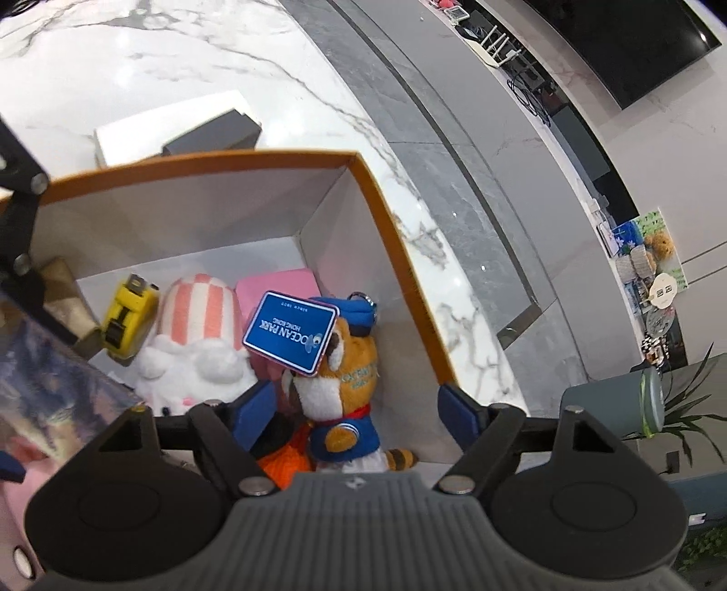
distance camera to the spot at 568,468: 54 mm
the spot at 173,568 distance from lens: 32 mm
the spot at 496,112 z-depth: 1143 mm
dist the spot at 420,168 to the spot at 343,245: 935 mm
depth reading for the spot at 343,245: 242 mm
